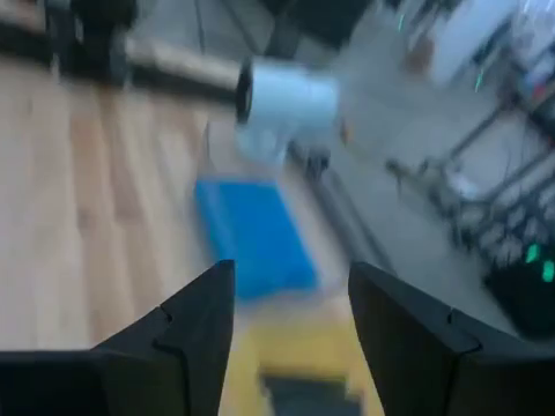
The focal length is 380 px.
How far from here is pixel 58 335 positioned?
0.327 metres

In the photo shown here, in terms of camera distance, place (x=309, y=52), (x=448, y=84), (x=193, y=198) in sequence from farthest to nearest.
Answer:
(x=448, y=84) → (x=309, y=52) → (x=193, y=198)

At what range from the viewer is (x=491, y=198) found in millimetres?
3250

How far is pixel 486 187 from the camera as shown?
11.072ft

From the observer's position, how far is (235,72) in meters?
0.843

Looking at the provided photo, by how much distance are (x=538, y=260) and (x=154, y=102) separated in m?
2.763

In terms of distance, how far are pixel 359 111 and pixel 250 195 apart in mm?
3385

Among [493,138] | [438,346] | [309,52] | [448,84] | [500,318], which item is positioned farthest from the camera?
[448,84]

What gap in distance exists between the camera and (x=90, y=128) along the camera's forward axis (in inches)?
20.29

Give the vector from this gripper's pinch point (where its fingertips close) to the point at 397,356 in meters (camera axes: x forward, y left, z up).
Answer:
(-0.032, -0.020, -0.011)

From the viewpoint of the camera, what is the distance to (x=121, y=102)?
23.24 inches

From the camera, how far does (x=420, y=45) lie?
5265 mm

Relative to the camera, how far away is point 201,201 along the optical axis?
51.7 cm

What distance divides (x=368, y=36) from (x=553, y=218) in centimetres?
365.5

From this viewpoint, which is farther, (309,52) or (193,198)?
(309,52)

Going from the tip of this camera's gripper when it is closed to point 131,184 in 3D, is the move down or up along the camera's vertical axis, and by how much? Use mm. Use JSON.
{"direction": "up", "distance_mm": 51}

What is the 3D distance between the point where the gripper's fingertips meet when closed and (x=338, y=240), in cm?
54.6

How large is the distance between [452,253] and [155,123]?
2.669m

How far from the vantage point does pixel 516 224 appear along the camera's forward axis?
2984 millimetres

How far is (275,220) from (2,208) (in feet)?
1.078

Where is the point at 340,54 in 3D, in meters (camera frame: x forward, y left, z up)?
(4.547, -0.747, 1.837)

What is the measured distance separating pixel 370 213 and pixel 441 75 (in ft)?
11.749

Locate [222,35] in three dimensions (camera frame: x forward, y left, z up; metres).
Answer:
(3.092, 0.459, 1.433)

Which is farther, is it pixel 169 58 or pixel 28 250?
pixel 169 58

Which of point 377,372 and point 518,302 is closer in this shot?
point 377,372

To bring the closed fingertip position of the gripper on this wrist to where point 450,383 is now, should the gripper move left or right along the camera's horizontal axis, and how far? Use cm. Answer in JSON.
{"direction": "right", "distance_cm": 2.3}

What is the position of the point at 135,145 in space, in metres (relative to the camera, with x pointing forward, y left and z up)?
(0.544, 0.209, 0.093)
